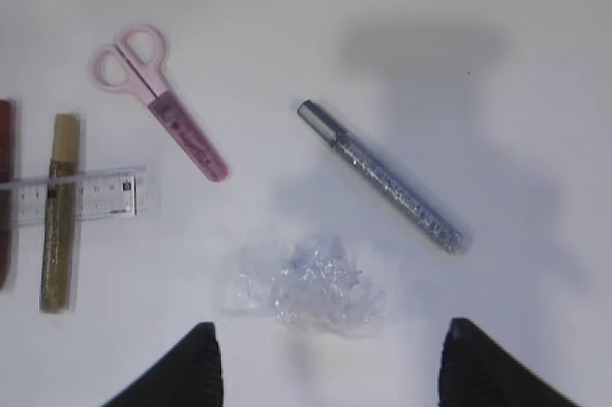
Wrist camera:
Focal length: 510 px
Estimate the straight-line distance from the gripper tips to the pink scissors. I need it in centimeters.
Around 26.0 cm.

So is the silver glitter glue pen left of the fingers, or right of them?
Right.

does the gripper need to shift left to line up with the gold glue stick
Yes.

Does the crumpled plastic sheet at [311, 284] lie closer than 10 cm to the tips of the claw?
No.

